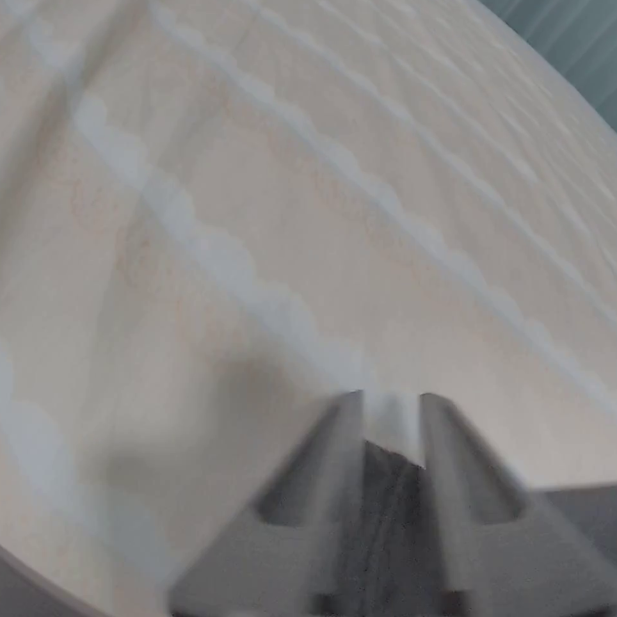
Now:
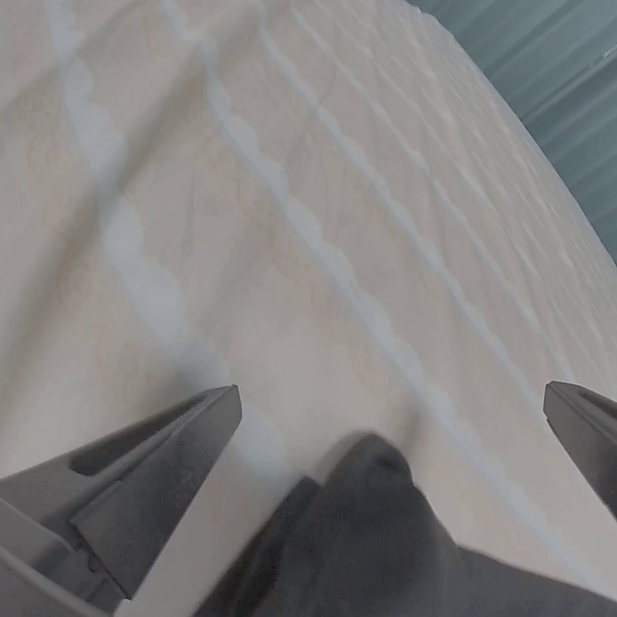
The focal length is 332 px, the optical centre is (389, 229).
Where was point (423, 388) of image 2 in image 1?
[402, 215]
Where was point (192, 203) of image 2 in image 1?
[148, 85]
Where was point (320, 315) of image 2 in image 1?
[279, 153]
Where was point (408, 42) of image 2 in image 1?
out of view
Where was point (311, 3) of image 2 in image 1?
out of view
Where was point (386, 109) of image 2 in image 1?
[334, 4]
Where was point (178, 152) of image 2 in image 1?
[132, 55]
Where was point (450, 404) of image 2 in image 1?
[438, 231]
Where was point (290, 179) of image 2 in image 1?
[238, 59]
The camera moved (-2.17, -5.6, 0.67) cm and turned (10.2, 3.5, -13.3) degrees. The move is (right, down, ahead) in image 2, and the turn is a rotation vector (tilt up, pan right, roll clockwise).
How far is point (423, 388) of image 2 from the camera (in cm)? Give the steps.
Match in image 1: (402, 215)
Lens distortion: too large to triangulate
Depth ≈ 15.3 cm
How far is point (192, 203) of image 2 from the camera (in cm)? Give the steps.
Match in image 1: (148, 85)
Lens distortion: too large to triangulate
Depth ≈ 12.0 cm
